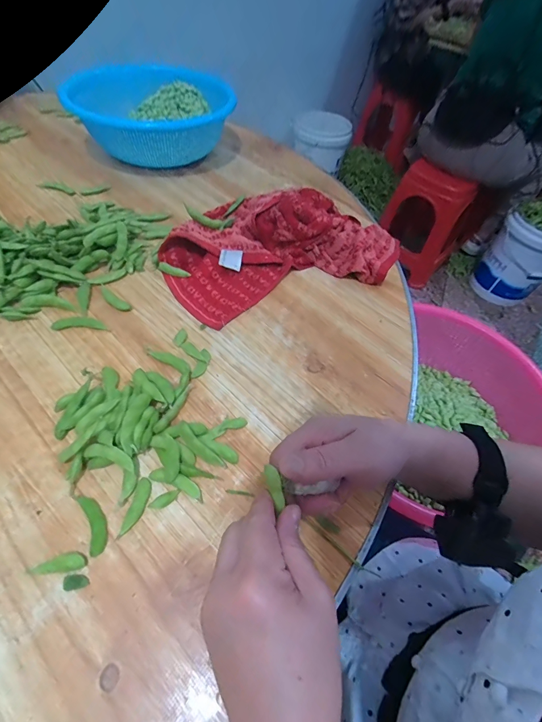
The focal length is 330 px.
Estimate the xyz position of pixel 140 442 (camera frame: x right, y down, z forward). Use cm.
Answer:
(-11.5, 7.2, 29.0)

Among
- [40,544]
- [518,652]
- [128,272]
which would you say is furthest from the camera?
[128,272]

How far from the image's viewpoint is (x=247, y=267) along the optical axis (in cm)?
45.5

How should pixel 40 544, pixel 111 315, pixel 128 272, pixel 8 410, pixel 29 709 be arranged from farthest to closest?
pixel 128 272 → pixel 111 315 → pixel 8 410 → pixel 40 544 → pixel 29 709

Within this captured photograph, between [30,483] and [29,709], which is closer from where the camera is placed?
[29,709]

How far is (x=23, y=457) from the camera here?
0.293 meters

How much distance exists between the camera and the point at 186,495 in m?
0.284

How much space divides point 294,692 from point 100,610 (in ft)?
0.549

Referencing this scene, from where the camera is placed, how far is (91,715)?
20.7 cm

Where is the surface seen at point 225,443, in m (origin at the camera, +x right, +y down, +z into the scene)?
(-0.043, 0.078, 0.314)

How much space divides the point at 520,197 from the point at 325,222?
6.069ft

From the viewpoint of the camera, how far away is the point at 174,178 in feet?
1.967

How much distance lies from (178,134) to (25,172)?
273mm

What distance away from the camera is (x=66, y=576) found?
24.5 cm

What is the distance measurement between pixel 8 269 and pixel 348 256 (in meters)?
0.426

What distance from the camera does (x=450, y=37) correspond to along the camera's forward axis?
68.25 inches

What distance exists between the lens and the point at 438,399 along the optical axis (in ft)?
2.012

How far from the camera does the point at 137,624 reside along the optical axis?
0.234 metres

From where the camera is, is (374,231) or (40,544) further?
(374,231)

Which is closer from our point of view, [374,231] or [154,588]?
[154,588]

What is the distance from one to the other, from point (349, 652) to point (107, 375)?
377mm

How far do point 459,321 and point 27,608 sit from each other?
2.399 feet

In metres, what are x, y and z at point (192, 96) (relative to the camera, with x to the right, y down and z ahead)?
(-0.159, -0.539, 0.670)
